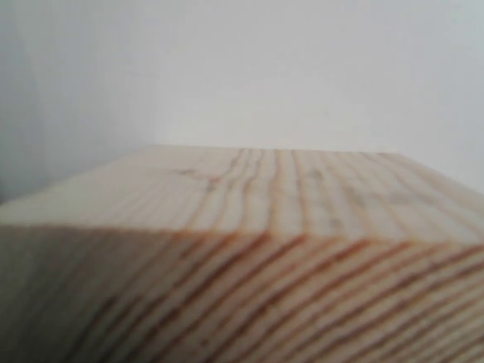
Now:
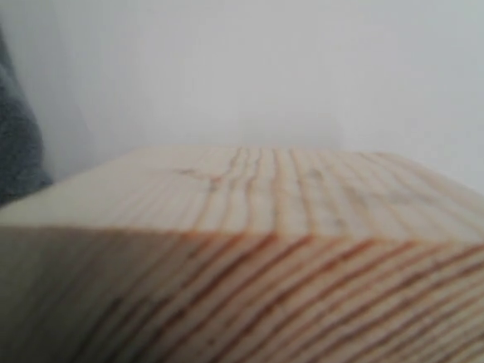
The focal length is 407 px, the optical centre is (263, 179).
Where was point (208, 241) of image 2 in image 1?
moved
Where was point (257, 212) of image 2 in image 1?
moved
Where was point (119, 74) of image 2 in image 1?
[109, 135]
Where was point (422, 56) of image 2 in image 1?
[469, 139]
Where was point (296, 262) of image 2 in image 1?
moved
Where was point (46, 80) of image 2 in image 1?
[23, 136]
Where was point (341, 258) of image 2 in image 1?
moved
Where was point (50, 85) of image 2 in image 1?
[26, 142]
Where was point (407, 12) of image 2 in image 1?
[454, 88]
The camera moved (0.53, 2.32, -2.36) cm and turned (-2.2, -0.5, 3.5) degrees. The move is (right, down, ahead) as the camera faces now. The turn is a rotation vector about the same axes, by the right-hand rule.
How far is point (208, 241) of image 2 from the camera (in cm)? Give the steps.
In image 1: it moved, so can't triangulate
Estimated depth ≈ 5.4 cm
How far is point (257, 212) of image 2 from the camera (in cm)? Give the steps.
In image 1: it moved, so can't triangulate
Estimated depth ≈ 6.3 cm
